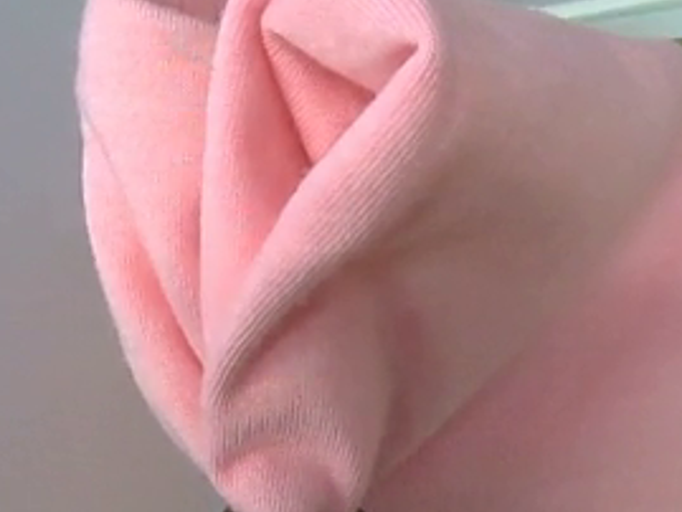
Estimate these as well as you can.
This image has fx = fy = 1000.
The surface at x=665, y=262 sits 20 centimeters from the camera.
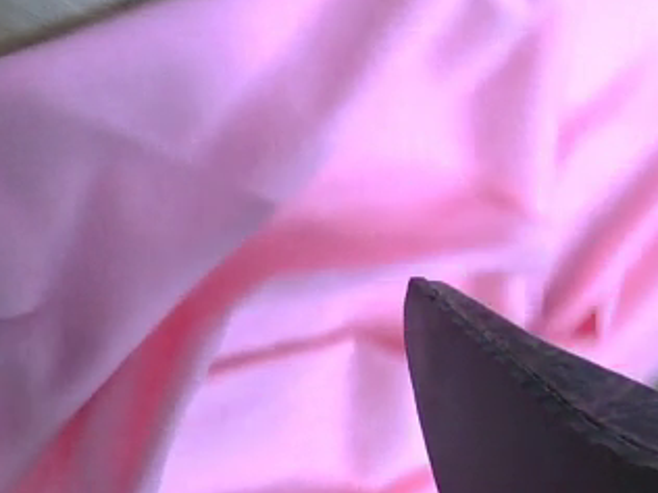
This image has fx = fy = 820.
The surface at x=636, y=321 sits 27 centimeters from the camera.
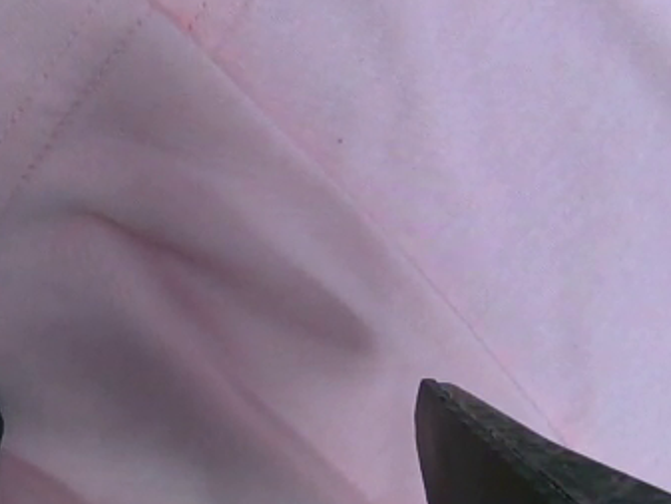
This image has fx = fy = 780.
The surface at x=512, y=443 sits 11 centimeters from the camera.
